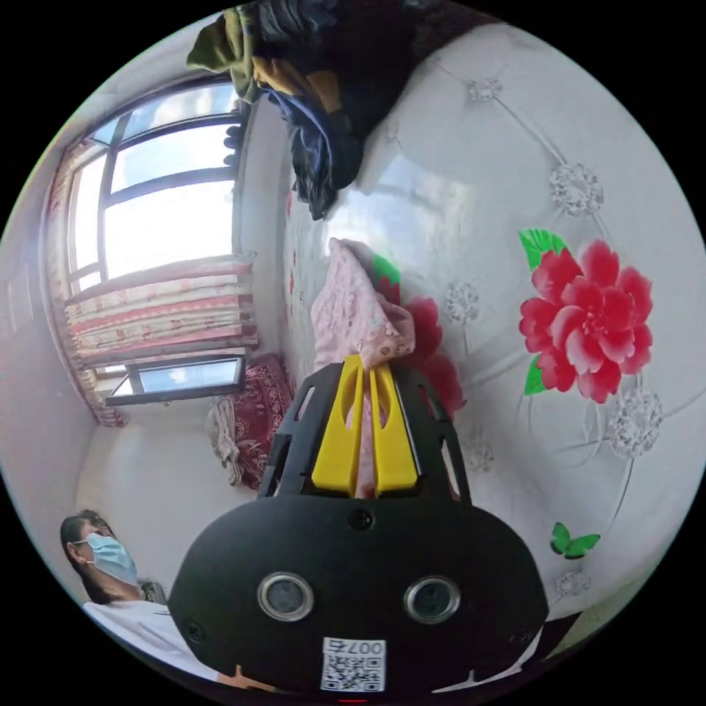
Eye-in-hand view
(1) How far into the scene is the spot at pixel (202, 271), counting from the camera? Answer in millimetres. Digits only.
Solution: 1274
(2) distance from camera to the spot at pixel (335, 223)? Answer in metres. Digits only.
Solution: 0.401
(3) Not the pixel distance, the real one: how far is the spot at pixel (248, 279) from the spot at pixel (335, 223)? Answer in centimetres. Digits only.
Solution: 136.2
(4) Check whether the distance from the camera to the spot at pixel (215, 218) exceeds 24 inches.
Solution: yes
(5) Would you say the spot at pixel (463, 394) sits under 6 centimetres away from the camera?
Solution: no
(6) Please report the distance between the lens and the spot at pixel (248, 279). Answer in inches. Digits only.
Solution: 57.7
